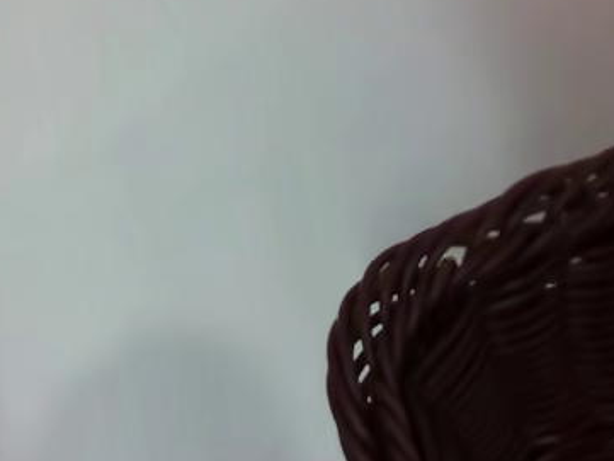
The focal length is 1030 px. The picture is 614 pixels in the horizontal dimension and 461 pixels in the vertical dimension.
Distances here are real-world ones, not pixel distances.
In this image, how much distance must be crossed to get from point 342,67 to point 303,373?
0.353 feet

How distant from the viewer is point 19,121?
36.8 centimetres

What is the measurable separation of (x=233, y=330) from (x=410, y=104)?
97 millimetres

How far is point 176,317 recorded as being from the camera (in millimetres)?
339

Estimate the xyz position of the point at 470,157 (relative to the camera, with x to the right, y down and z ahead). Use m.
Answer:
(0.053, -0.024, 0.341)

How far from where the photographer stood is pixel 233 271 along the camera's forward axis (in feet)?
1.110

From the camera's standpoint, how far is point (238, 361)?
1.081 feet

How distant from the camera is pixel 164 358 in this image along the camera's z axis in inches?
13.20

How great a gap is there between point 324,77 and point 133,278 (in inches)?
3.75

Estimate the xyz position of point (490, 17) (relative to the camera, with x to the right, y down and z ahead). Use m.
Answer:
(0.063, -0.073, 0.360)

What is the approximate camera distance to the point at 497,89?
0.350 metres

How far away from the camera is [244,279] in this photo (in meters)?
0.337

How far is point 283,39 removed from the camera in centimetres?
36.4

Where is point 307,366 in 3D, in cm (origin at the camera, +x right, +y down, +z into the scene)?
(0.0, 4.3, 32.7)

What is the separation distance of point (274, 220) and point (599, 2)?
133 mm

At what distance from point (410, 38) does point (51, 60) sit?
130 mm

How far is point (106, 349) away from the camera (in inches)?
13.33

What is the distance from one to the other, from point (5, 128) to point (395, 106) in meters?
0.140
